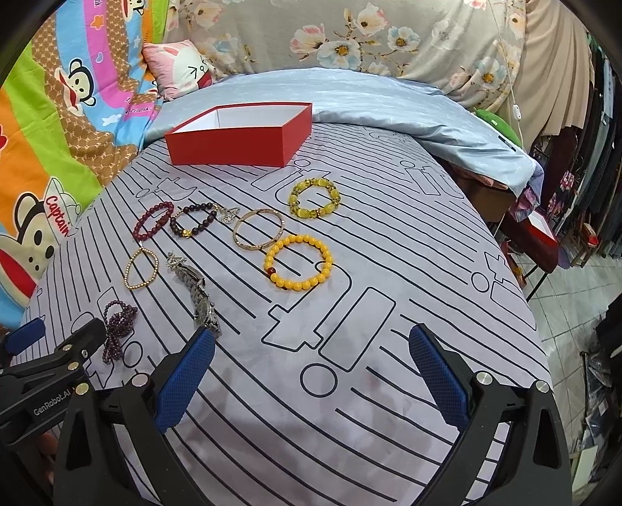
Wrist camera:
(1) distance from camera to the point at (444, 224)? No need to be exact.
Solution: The camera sees the point at (444, 224) at a depth of 26 centimeters.
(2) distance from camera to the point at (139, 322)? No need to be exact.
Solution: The camera sees the point at (139, 322) at a depth of 17 centimeters.
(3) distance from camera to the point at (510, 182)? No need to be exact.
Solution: The camera sees the point at (510, 182) at a depth of 47 centimeters.
